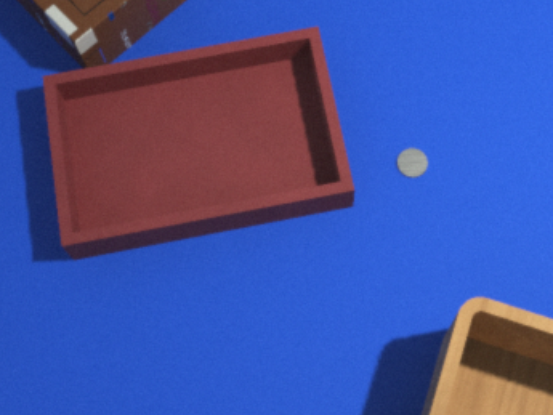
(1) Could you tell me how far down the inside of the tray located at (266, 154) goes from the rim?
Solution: 31 millimetres
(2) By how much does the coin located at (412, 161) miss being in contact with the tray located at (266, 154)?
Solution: 39 millimetres
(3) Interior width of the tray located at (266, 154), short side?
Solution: 115 millimetres
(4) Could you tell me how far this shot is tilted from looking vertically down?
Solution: 17°
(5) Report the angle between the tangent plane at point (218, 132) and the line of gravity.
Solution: 90°
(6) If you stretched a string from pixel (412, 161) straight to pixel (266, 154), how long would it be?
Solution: 109 millimetres
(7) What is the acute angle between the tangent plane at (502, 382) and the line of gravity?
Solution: 90°
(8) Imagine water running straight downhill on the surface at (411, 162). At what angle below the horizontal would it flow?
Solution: 0°
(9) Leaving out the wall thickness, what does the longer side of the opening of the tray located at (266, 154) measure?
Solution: 190 millimetres
